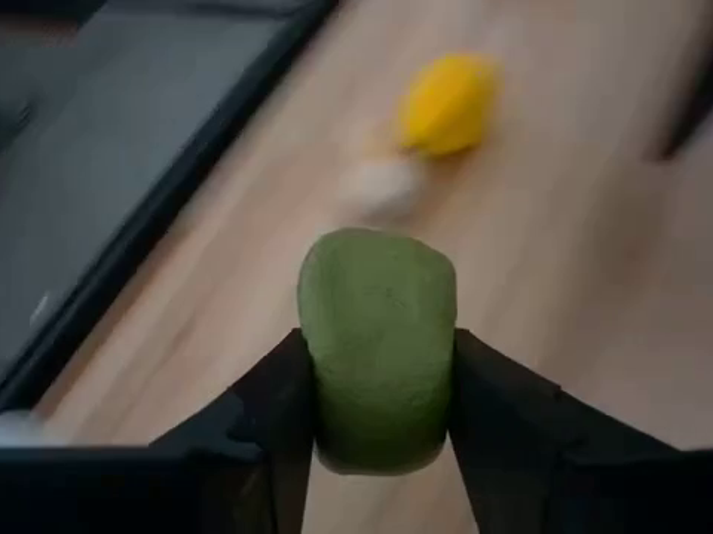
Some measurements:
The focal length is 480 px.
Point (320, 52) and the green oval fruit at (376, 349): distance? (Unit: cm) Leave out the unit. 34.6
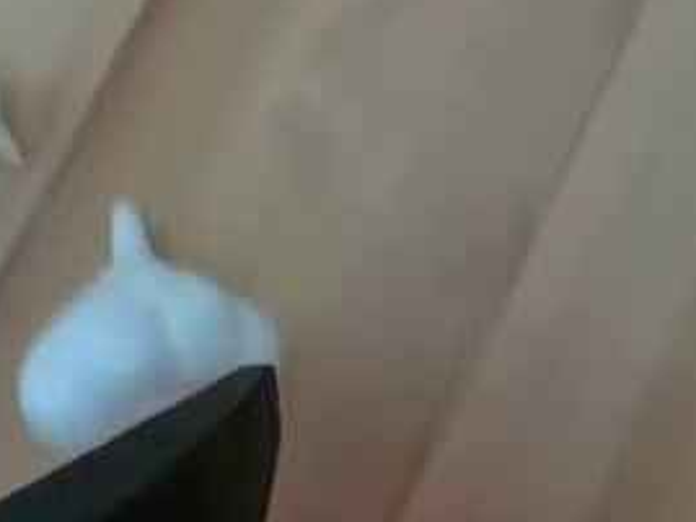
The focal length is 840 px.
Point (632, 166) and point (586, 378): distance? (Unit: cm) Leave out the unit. 6.1
